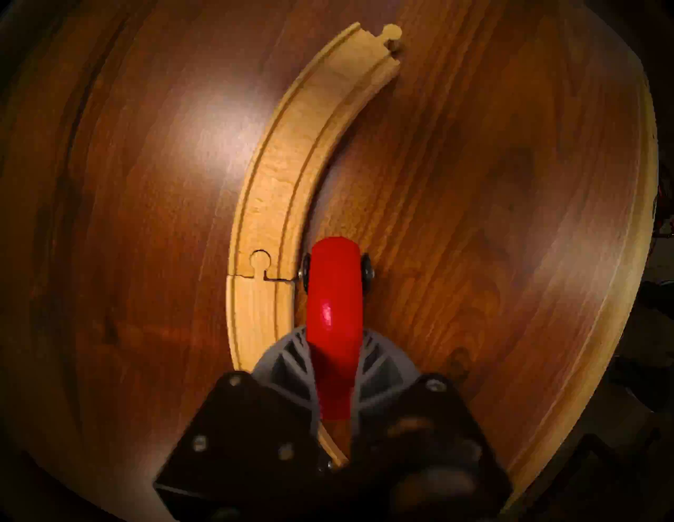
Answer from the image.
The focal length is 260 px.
1. Give me the depth of the surface at (149, 407). Round it. Answer in a sentence.
The surface at (149, 407) sits about 7 in away.
2. Which is closest to the camera between the surface at (442, 329) and the surface at (354, 303)? Tell me briefly.
The surface at (354, 303), by the look of it.
3. How far is the surface at (270, 313) from me, looking through this camera? Round it. Tell me briefly.
Approximately 6 in.
4. Checking: how far is the surface at (520, 374) from my camera right now? Round it. Tell me briefly.
Around 6 in.
